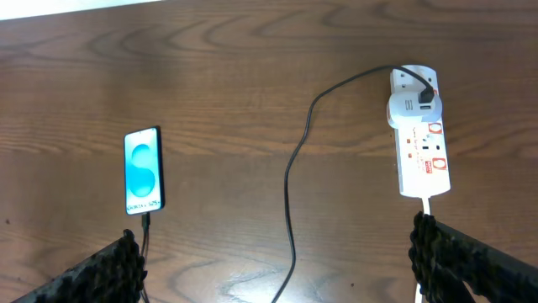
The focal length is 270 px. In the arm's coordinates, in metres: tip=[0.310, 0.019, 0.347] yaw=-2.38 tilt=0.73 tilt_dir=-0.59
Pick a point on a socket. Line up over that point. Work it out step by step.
Socket: at (420, 138)
Going straight down, the gripper lands at: (309, 233)
Offset right in the image: about 0.169 m
Offset up in the image: about 0.138 m
Image right, in the arm's axes = (cos(yaw), sin(yaw)) = (cos(-2.38), sin(-2.38)) = (-0.724, -0.690)
Image up, in the arm's axes = (-sin(yaw), cos(yaw)) = (0.690, -0.724)
Move = offset right * image right + offset up * image up = 0.169 * (-0.724, -0.690) + 0.138 * (0.690, -0.724) = (-0.027, -0.217) m
Goal = tip + move = (0.310, 0.019) + (-0.027, -0.217) = (0.283, -0.198) m
Length of the move = sqrt((-0.027)^2 + (-0.217)^2) = 0.219 m
Already lined up (within 0.02 m)? 0.219 >= 0.02, so no
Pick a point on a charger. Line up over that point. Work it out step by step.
Charger: at (287, 179)
Going straight down, the gripper lands at: (309, 233)
Offset right in the image: about -0.035 m
Offset up in the image: about 0.087 m
Image right, in the arm's axes = (cos(yaw), sin(yaw)) = (cos(-2.38), sin(-2.38)) = (-0.724, -0.690)
Image up, in the arm's axes = (-sin(yaw), cos(yaw)) = (0.690, -0.724)
Move = offset right * image right + offset up * image up = -0.035 * (-0.724, -0.690) + 0.087 * (0.690, -0.724) = (0.085, -0.039) m
Goal = tip + move = (0.310, 0.019) + (0.085, -0.039) = (0.395, -0.020) m
Length of the move = sqrt(0.085^2 + (-0.039)^2) = 0.094 m
Already lined up (within 0.02 m)? 0.094 >= 0.02, so no
